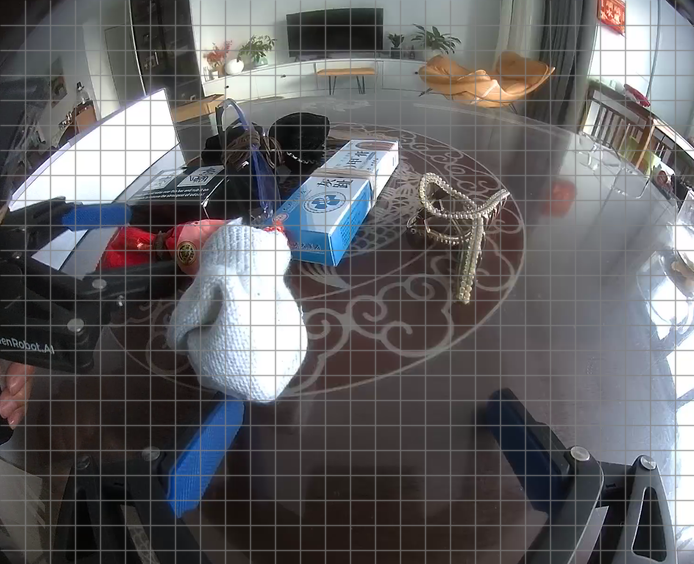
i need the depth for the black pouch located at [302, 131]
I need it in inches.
Approximately 9.0 inches.
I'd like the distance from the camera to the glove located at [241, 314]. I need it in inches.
It's 3.6 inches away.
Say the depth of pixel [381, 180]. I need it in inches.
About 8.6 inches from the camera.
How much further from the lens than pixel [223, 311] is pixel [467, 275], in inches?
2.2 inches, approximately.
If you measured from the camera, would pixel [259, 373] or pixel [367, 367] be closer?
That's pixel [259, 373].
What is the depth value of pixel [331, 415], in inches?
I'd say 4.7 inches.
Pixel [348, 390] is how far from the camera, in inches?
Maybe 5.0 inches.
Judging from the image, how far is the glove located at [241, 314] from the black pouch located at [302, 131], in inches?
Looks like 7.8 inches.
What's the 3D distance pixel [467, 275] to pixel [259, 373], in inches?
My estimate is 4.5 inches.
